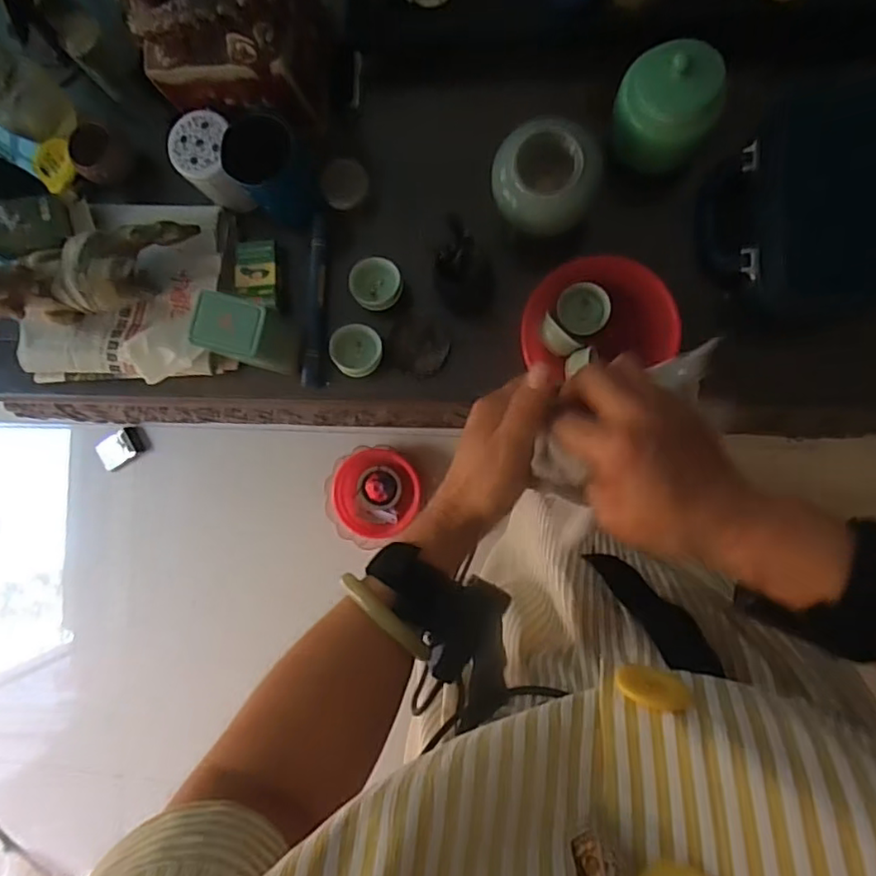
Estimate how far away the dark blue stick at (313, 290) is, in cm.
79.5
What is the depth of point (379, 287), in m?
0.74
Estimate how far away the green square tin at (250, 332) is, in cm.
72.6
